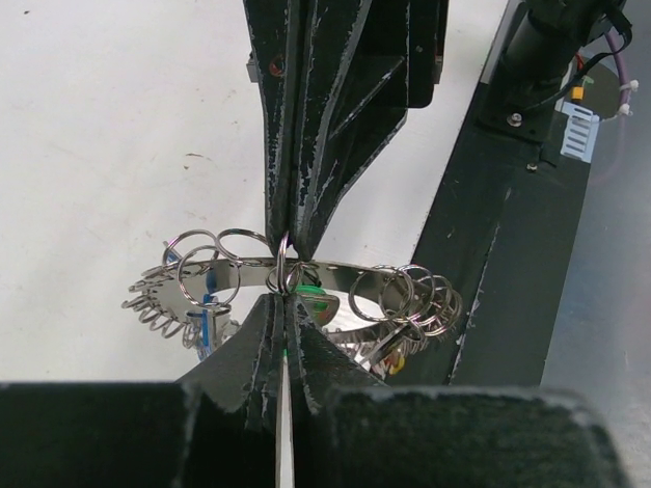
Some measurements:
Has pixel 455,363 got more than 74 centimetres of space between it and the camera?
no
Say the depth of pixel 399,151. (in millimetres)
I'd say 457 millimetres.
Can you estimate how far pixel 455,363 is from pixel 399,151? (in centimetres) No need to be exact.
Around 21 centimetres.
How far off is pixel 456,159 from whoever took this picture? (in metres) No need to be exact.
Estimated at 0.46 metres.
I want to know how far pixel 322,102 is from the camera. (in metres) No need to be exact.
Maybe 0.13 metres.
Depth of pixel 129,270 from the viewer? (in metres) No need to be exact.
Its depth is about 0.39 metres.
